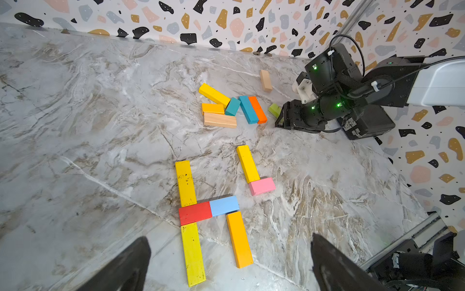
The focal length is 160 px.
The length of the short red block at [192, 213] is what? Answer in millimetres. Roughly is fine. Answer: 59 mm
Find the distance between the light blue block at [235, 103] and the camera. Answer in millimetres. Roughly is fine. Answer: 473 mm
How far does the camera sit from the pink block at [262, 186]? Answer in millimetres. Roughly is fine. Answer: 381 mm
What's the straight distance from the pink block at [262, 186] over to the short red block at [192, 213]? Answer in millimetres. Roughly is fine. Answer: 166 mm
